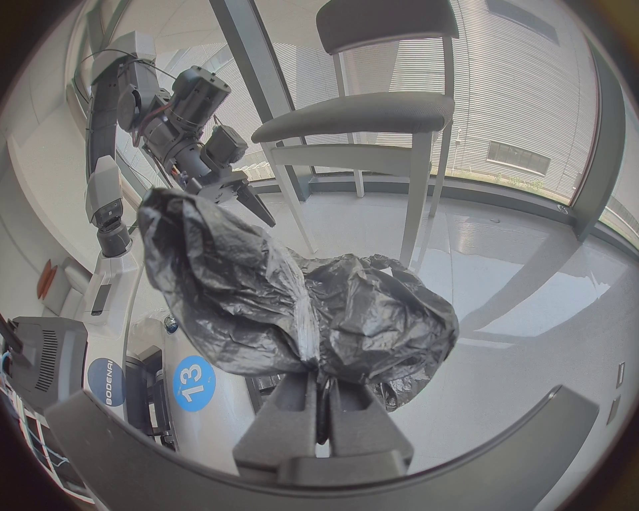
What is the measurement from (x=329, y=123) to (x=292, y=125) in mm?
80

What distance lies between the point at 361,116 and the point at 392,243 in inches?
18.75

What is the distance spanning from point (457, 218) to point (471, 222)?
0.057 m

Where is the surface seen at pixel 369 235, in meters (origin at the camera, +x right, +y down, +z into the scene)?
(0.191, -0.080, 0.627)

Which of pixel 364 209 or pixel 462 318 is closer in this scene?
pixel 462 318

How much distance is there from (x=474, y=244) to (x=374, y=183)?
0.479 m

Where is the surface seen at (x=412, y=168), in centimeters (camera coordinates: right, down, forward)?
(12.7, -12.0, 20.0)

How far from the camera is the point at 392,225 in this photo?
0.628 meters

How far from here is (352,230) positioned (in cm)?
66.5

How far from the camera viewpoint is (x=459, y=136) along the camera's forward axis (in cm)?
48.5

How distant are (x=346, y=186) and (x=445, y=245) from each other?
0.508m

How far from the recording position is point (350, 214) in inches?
28.63

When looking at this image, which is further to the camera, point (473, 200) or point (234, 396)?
point (473, 200)

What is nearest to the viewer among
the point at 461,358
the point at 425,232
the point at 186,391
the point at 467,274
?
the point at 186,391

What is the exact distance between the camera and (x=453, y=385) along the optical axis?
288 mm

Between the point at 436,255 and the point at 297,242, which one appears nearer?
the point at 436,255

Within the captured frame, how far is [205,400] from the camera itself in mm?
194

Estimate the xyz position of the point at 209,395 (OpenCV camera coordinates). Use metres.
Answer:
(-0.176, 0.223, 0.201)

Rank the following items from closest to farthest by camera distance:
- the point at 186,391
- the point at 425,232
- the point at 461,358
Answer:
the point at 186,391, the point at 461,358, the point at 425,232

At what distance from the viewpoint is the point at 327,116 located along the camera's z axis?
19.9 cm

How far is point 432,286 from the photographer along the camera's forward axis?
45.4cm

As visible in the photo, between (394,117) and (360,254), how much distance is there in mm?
486

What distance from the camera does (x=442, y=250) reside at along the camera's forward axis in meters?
0.509
